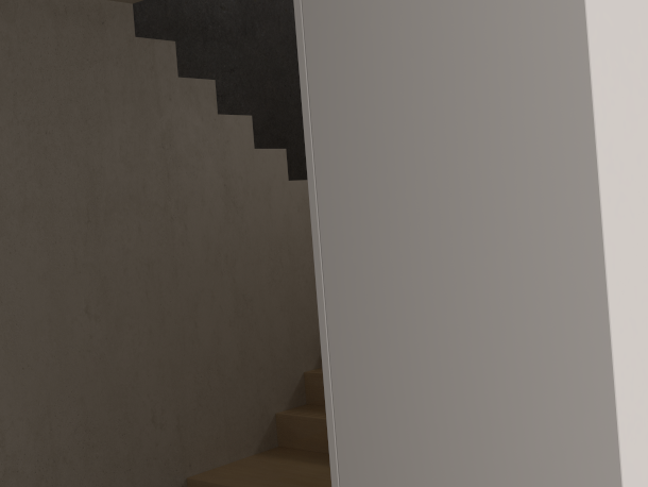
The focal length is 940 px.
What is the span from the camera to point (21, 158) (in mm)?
4031

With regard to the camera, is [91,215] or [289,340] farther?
[289,340]

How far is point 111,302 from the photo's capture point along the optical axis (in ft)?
14.3

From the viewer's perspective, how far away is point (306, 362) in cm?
534

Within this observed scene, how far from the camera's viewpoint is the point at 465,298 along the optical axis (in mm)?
1624

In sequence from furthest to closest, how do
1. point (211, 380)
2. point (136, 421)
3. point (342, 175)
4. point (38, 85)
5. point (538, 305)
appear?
point (211, 380) > point (136, 421) > point (38, 85) > point (342, 175) > point (538, 305)

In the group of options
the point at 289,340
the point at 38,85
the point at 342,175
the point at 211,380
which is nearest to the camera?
the point at 342,175

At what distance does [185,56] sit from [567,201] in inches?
182

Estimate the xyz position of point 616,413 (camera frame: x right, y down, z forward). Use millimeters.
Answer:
(451, 261, 1462)

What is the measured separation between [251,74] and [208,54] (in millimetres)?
382

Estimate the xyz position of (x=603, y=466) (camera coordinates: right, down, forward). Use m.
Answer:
(0.44, 0.35, 1.48)

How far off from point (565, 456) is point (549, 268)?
303mm

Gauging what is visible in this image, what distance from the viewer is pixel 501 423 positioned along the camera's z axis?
1.60m

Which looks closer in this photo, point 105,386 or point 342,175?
point 342,175

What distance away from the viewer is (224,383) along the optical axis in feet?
16.0

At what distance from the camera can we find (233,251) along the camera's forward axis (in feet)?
16.2

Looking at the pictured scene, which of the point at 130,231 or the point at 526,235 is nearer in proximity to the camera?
the point at 526,235

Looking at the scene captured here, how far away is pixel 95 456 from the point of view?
426 centimetres

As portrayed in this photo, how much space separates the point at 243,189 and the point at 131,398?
127 centimetres

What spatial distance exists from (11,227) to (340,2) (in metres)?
2.63

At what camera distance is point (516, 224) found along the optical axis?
5.08 feet

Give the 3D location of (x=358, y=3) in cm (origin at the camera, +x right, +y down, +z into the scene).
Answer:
(6, -44, 173)

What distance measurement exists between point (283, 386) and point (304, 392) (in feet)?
0.59
